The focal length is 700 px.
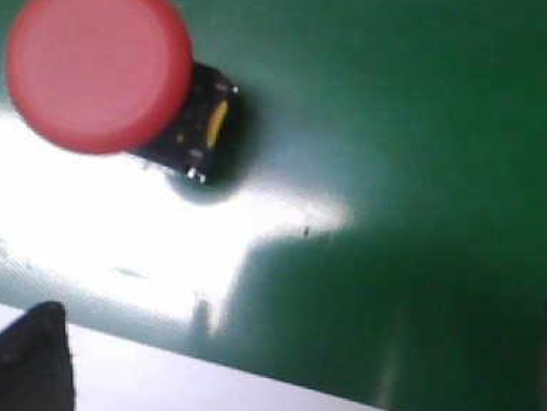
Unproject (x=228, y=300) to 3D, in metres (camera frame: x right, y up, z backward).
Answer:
(-0.013, -0.028, -0.211)

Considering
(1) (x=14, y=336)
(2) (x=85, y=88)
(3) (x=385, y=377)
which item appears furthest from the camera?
(3) (x=385, y=377)

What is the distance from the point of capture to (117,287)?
0.21 m

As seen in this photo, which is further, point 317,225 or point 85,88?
point 317,225

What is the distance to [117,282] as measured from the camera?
0.21 meters

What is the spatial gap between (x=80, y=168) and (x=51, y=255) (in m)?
0.03

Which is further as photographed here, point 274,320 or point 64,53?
point 274,320

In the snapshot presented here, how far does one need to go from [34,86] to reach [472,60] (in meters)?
0.13

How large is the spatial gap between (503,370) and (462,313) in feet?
0.06

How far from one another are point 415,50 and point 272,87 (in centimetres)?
4.6

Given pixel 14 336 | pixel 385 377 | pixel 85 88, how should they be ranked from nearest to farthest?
1. pixel 14 336
2. pixel 85 88
3. pixel 385 377

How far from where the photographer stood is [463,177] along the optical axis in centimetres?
20.9

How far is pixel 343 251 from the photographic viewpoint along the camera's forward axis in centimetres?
21.0

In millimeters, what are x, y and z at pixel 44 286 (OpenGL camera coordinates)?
(-68, -24, -213)

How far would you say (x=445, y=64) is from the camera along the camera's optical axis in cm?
21.1

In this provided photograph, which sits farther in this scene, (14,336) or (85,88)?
(85,88)

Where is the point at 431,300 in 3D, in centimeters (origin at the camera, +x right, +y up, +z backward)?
(4.7, -2.8, -20.7)

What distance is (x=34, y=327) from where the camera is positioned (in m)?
0.10

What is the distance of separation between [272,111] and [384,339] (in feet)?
0.25

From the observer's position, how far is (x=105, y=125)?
135 millimetres

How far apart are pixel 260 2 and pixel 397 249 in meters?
0.09

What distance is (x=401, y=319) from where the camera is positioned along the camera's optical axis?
0.21 m

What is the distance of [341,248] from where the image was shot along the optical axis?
21.0cm
